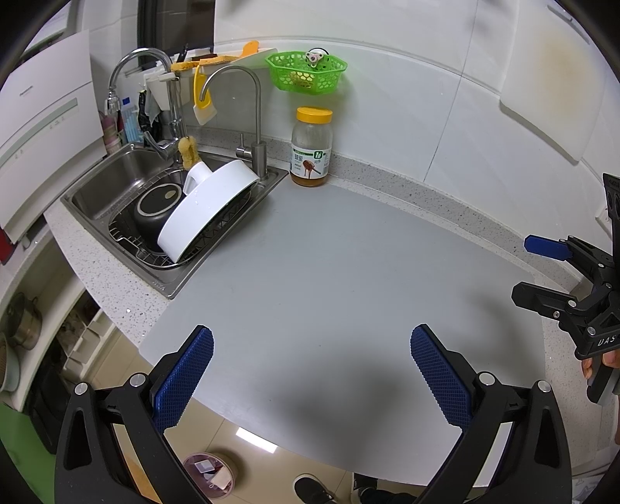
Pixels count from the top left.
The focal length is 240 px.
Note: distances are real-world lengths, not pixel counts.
* **Euclidean distance the spot at (244, 147) to the spot at (225, 160):** 0.126 metres.
* **farthest of the spot at (336, 351) and the spot at (225, 160):** The spot at (225, 160).
* **camera range to the spot at (471, 217):** 0.469 metres.
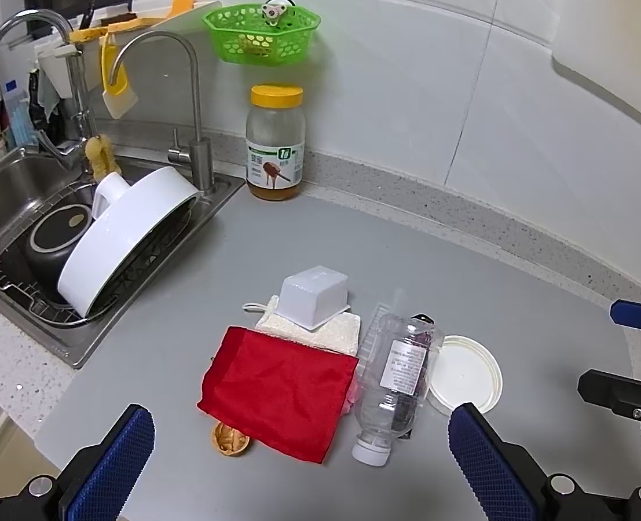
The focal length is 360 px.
* **Euclidean distance the spot at (273, 94) to the spot at (98, 514):** 0.477 metres.
* **camera range to the spot at (54, 444):** 0.237 metres.
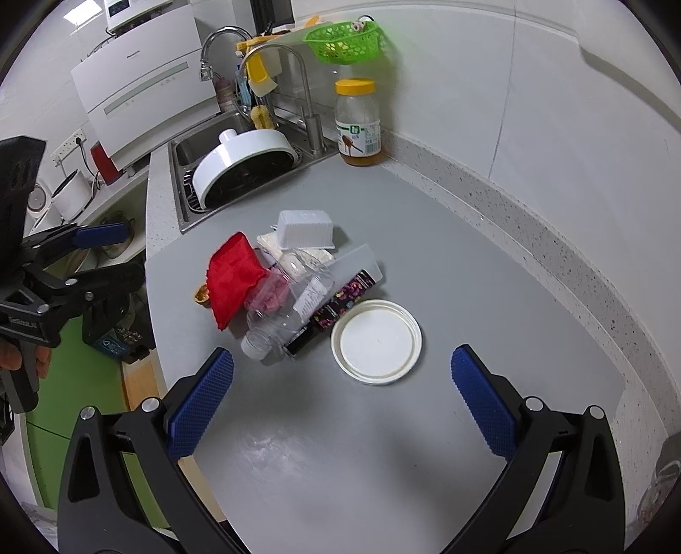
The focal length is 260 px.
* **Euclidean distance the spot at (242, 384) to the spot at (284, 327):** 0.086 metres.
* **camera range to the spot at (408, 189):** 0.439 metres.
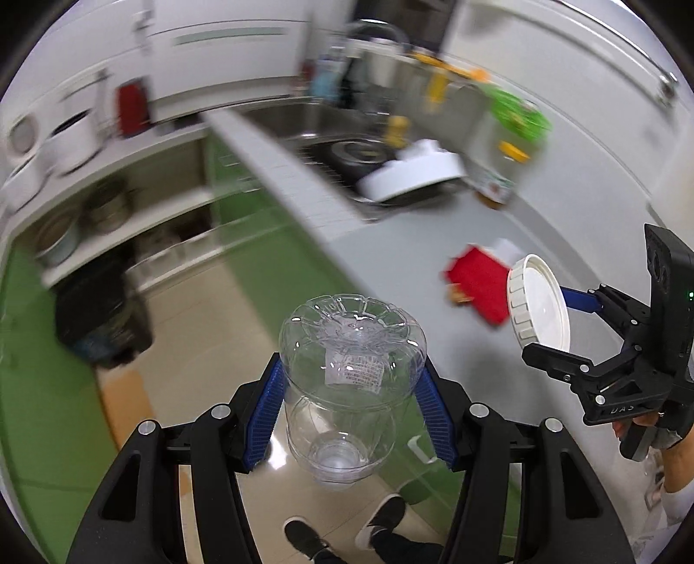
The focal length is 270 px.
* **Euclidean distance the spot at (556, 147) to the spot at (404, 334):** 0.695 metres.
* **camera range to the spot at (556, 147):** 0.435 metres.
